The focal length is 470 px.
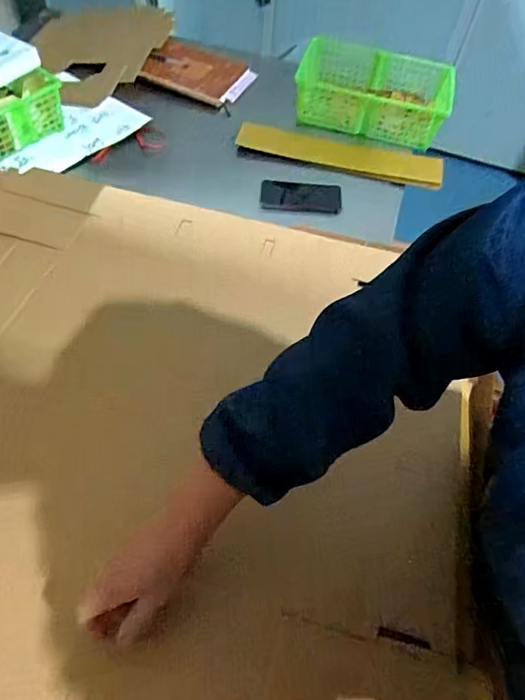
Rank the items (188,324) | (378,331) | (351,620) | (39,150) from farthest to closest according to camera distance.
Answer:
(39,150) > (188,324) > (351,620) > (378,331)

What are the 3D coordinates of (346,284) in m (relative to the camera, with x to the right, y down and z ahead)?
(0.131, -0.102, 0.741)

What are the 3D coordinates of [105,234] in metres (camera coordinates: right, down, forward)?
(-0.250, -0.184, 0.753)

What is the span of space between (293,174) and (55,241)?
49.7 centimetres

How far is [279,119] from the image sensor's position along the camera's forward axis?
4.027 feet

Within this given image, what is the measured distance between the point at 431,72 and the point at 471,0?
1020mm

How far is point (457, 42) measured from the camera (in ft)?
5.689

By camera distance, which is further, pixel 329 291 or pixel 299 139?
pixel 299 139

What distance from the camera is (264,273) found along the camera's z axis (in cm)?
75.1

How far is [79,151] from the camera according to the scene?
1002 mm

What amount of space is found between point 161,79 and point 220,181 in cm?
32.7

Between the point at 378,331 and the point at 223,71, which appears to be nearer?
the point at 378,331

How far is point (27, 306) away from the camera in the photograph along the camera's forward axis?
0.656 meters

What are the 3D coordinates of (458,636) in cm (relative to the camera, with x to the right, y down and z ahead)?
(19.3, 28.2, 46.6)

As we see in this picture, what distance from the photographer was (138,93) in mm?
1056

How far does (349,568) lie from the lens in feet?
1.605

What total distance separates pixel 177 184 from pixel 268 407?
0.759 metres

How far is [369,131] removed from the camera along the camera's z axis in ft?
3.397

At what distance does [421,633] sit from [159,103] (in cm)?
108.3

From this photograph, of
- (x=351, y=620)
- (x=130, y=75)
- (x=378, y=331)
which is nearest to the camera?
(x=378, y=331)

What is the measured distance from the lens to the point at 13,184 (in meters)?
0.776

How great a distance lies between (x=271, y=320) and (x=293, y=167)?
1.479ft

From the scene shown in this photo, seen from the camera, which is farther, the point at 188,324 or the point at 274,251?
the point at 274,251
